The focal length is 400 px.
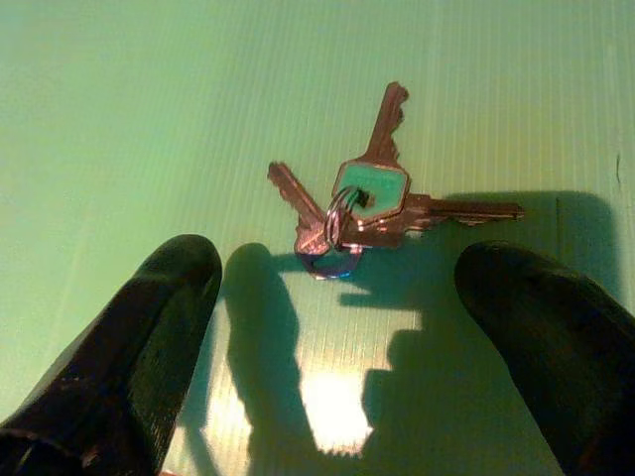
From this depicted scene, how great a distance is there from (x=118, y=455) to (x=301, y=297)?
6.6 cm

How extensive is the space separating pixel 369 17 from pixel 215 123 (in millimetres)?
66

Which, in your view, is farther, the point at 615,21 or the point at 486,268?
the point at 615,21

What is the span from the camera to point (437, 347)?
10.7cm

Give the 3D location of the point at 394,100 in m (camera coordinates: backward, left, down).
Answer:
(-0.127, -0.025, -0.042)

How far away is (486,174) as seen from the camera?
117 mm

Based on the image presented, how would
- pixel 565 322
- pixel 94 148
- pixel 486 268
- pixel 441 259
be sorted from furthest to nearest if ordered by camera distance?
1. pixel 94 148
2. pixel 441 259
3. pixel 486 268
4. pixel 565 322

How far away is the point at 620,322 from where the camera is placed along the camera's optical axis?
0.064 meters

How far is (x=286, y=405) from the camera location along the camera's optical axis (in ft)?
0.360

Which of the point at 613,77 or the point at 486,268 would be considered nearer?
the point at 486,268

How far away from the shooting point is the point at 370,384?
0.353 feet

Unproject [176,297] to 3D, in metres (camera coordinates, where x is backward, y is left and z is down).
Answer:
(-0.074, 0.026, 0.012)

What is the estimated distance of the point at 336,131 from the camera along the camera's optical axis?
0.131 metres

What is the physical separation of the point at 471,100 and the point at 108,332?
11.6 cm

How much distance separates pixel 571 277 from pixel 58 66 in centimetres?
19.7

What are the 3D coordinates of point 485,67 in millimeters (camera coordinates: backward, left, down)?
(-126, -54, -53)

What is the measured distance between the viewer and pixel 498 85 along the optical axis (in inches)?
4.87

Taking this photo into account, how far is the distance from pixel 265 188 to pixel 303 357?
0.054 meters

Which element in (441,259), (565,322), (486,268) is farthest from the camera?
(441,259)

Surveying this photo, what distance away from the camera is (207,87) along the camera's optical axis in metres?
0.149

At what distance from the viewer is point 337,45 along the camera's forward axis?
0.141 metres

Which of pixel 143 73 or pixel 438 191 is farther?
pixel 143 73

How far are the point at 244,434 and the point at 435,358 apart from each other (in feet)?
0.183
